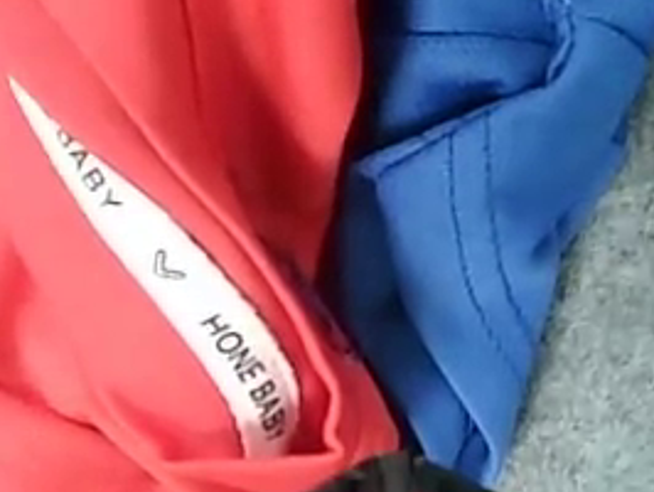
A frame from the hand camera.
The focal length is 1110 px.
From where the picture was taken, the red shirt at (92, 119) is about 13.8 centimetres away.
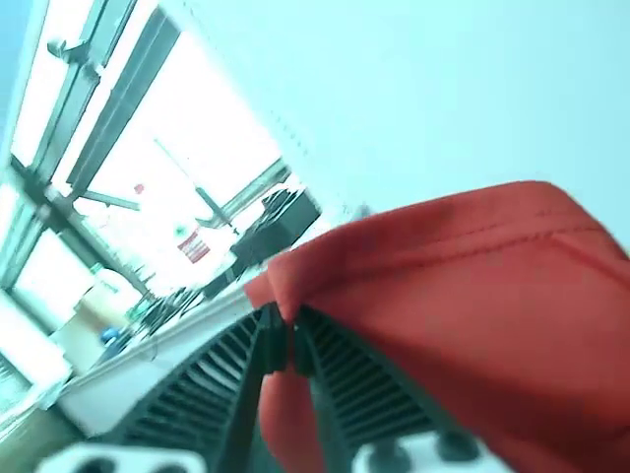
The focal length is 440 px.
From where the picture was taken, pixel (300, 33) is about 54.4 centimetres away.
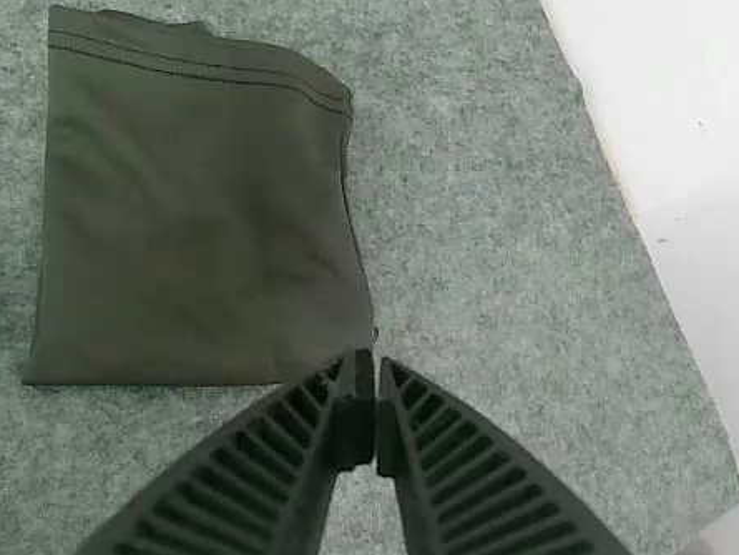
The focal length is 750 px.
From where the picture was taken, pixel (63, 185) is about 33.8 centimetres away.
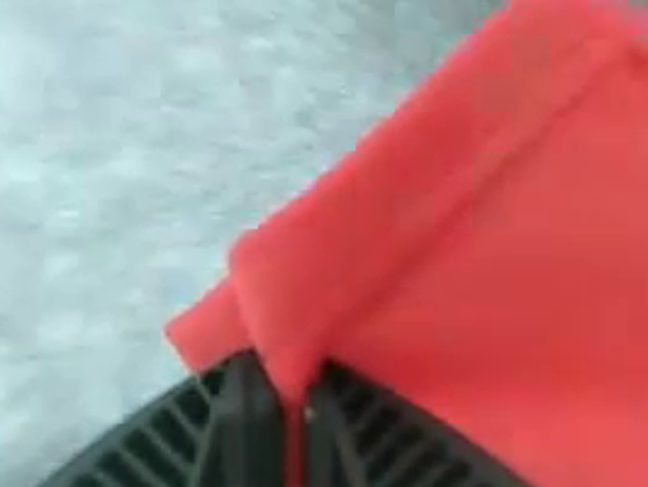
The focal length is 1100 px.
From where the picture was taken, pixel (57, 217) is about 32.4 centimetres away.
